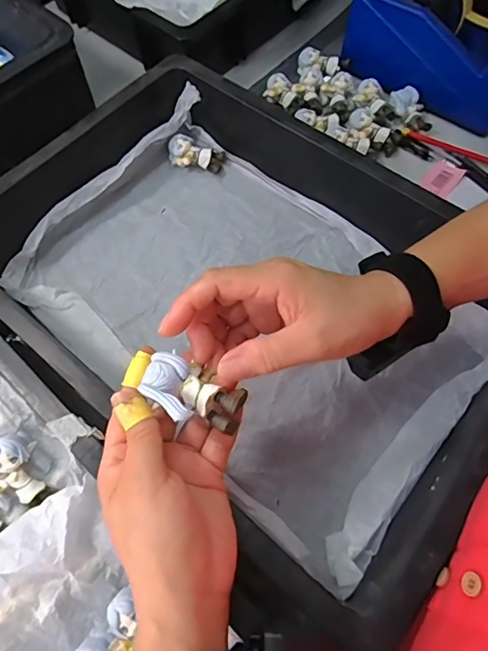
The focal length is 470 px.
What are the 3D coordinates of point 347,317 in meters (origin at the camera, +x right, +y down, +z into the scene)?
(0.059, -0.005, 0.267)

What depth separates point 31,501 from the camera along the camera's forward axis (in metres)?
0.343

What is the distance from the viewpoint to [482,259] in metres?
0.308

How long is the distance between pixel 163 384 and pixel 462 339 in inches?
11.26

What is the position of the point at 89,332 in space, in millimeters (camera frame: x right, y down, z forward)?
(-144, 6, 434)

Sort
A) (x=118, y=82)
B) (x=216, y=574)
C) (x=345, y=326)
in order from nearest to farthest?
(x=216, y=574) → (x=345, y=326) → (x=118, y=82)

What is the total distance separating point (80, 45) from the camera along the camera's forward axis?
24.67 inches

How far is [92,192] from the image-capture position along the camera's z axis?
46.5 cm

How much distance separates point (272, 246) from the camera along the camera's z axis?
46.7cm

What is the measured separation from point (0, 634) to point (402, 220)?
16.71 inches

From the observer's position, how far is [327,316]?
26.6 centimetres

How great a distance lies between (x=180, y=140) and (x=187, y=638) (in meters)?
0.449

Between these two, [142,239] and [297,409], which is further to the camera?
[142,239]

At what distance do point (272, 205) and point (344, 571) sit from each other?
0.338 m

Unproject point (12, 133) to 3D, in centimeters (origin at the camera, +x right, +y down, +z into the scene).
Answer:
(-24.3, -20.3, 48.4)

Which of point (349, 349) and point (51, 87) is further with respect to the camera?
point (51, 87)

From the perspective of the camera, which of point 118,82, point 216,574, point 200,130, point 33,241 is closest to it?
point 216,574

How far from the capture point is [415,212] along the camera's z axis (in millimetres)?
398

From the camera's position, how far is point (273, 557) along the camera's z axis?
28.3 cm

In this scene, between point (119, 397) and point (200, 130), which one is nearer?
point (119, 397)

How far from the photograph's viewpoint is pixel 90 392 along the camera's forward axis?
0.326m

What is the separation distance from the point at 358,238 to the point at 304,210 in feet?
0.205

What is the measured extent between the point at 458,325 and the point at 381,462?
14.9 centimetres
